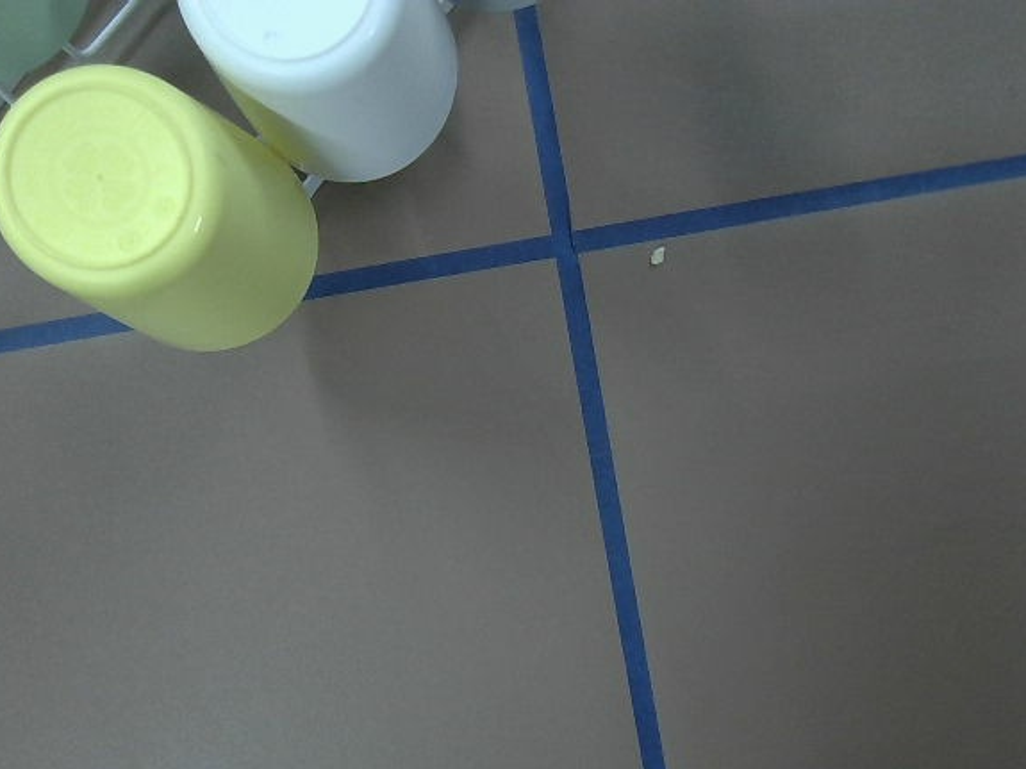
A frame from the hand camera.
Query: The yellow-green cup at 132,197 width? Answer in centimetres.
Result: 5.8
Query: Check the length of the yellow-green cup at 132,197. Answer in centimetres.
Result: 9.6
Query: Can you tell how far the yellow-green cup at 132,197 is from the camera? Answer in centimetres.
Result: 20.2
